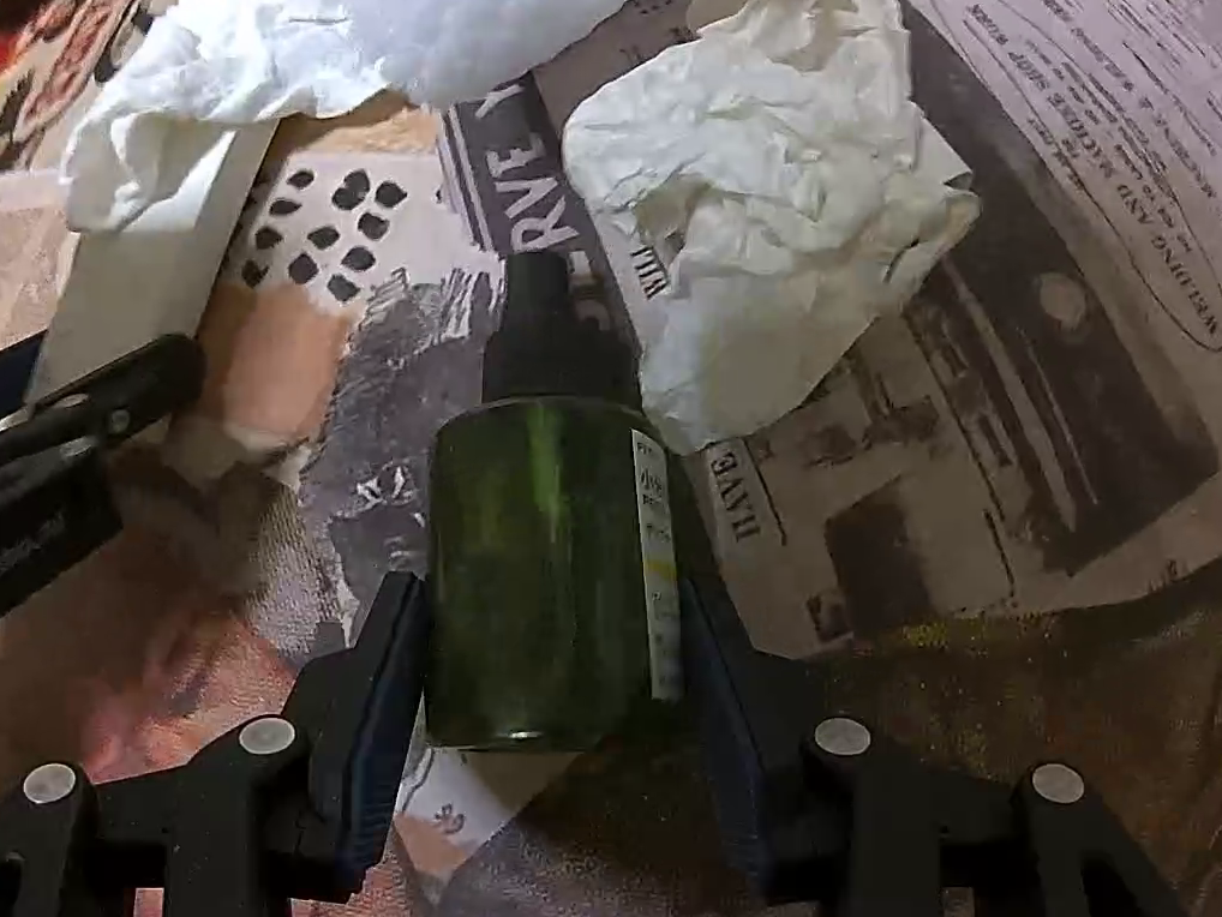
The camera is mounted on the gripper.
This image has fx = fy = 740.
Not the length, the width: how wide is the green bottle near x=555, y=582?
3.7 cm

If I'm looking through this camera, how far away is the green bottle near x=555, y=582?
10.1 cm

